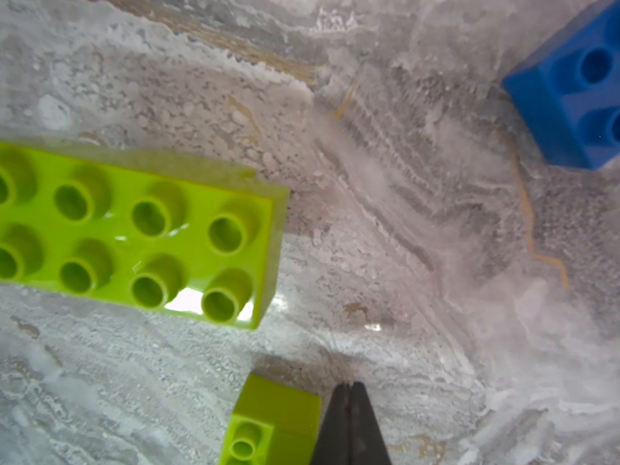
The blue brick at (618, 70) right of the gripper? yep
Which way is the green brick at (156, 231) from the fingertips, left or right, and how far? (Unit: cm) left by 4.2 centimetres
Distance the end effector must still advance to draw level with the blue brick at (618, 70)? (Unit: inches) 0.8 inches
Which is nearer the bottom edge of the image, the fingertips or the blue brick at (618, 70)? the fingertips
